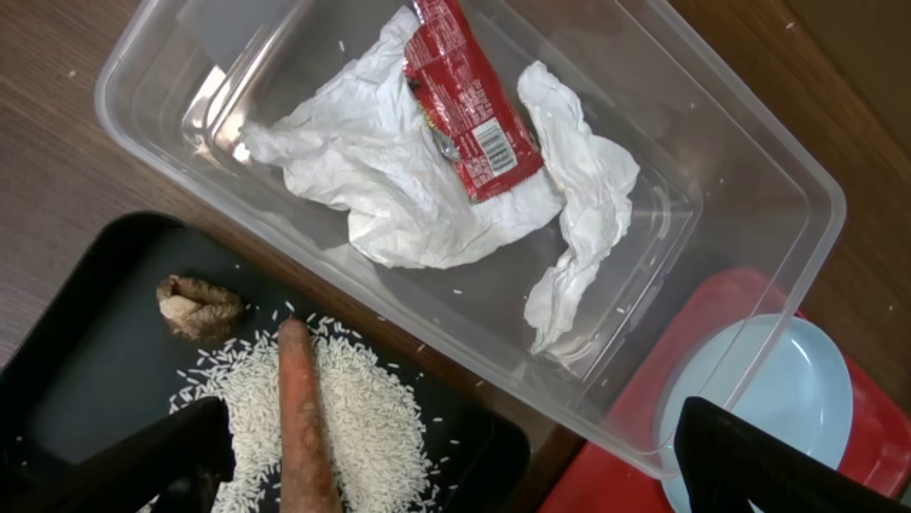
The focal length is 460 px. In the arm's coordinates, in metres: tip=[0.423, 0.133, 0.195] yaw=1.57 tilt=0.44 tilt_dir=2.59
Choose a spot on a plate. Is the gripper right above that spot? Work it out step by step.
Plate: at (794, 405)
Where the gripper would land: (395, 314)
Offset right in the picture ≈ 0.347 m
Offset up in the picture ≈ -0.112 m
Picture right, in the arm's axes = (cos(yaw), sin(yaw)) = (cos(1.57), sin(1.57)) = (0.001, 1.000)
Picture up, in the arm's axes = (-sin(yaw), cos(yaw)) = (-1.000, 0.001)
Move = offset right × picture right + offset up × picture up = 0.347 × (0.001, 1.000) + (-0.112) × (-1.000, 0.001) = (0.112, 0.347) m
Target = tip + move = (0.423, 0.133) + (0.112, 0.347) = (0.535, 0.480) m
Distance to move = √(0.112² + 0.347²) = 0.365 m
Lined up (within 0.02 m)? 0.365 ≥ 0.02, so no
